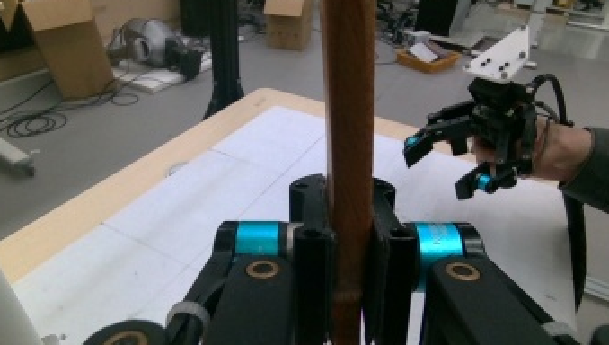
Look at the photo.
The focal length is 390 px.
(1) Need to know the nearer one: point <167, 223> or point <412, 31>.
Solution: Point <167, 223>.
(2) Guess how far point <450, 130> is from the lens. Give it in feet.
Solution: 1.4 feet.
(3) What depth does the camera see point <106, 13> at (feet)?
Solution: 8.8 feet.
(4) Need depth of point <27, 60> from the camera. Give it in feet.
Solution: 7.6 feet.
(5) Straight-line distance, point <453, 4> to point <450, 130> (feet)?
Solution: 11.0 feet.
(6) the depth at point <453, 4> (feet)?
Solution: 10.9 feet.
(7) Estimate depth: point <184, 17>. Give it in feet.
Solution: 10.3 feet.
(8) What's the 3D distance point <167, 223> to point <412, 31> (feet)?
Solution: 11.3 feet.
